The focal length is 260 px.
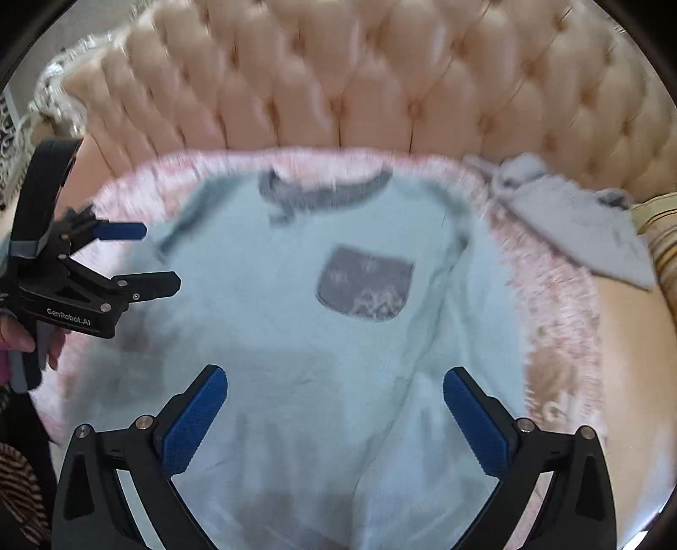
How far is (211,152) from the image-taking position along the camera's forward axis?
46.9 centimetres

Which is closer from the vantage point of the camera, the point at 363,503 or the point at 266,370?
the point at 363,503

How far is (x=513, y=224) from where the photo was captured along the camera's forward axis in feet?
0.84

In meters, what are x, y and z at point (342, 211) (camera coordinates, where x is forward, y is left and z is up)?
(0.247, -0.007, 0.078)

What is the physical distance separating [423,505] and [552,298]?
21.5 cm

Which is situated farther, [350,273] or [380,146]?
[380,146]

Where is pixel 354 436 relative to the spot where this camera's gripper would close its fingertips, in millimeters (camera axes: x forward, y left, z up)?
(5, -10, -47)

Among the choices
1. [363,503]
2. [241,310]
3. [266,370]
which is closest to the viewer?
[363,503]

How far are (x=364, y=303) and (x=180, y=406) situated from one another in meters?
0.14

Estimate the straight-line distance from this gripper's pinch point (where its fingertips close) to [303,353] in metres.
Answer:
0.04

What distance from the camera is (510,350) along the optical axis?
15.9 cm

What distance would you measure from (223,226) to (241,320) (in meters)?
0.12

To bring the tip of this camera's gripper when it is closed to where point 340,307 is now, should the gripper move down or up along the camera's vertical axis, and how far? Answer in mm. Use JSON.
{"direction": "up", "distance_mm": 25}

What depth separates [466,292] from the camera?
179mm

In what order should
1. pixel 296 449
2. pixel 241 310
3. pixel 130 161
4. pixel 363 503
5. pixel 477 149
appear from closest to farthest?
pixel 363 503 < pixel 296 449 < pixel 241 310 < pixel 477 149 < pixel 130 161

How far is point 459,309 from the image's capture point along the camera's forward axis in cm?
17.3

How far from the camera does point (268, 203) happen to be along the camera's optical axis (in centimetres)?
26.5

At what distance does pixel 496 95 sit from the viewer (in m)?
0.29

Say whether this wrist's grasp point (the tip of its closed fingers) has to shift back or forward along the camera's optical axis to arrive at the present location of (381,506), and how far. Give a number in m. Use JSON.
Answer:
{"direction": "back", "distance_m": 0.022}

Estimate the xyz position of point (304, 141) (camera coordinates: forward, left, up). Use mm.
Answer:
(454, 63, 296)

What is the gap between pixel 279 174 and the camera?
32.3 centimetres

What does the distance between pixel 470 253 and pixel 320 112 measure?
1.270 ft

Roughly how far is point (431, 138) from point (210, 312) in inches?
17.71

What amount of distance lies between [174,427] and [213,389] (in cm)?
3.0

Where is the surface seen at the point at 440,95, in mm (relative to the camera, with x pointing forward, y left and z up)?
(325, -178, 333)

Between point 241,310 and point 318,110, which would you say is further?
point 318,110

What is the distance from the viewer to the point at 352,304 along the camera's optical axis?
18.6 centimetres
